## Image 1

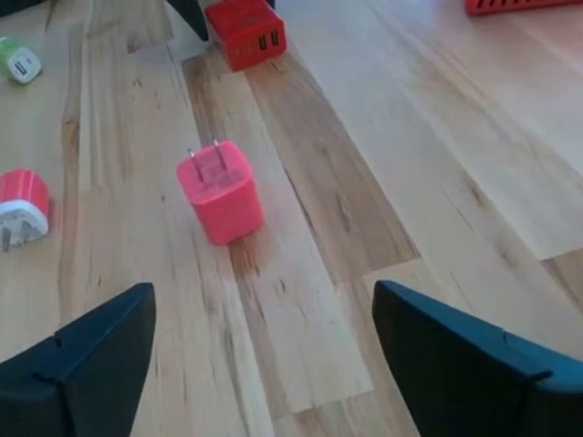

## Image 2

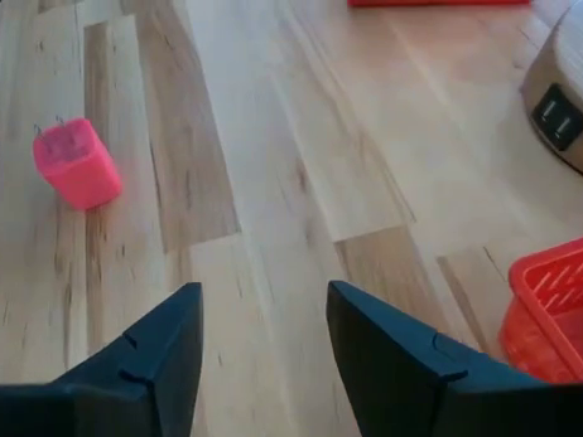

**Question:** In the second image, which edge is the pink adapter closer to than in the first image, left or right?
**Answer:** left

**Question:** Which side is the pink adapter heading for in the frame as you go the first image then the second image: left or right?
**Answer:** left

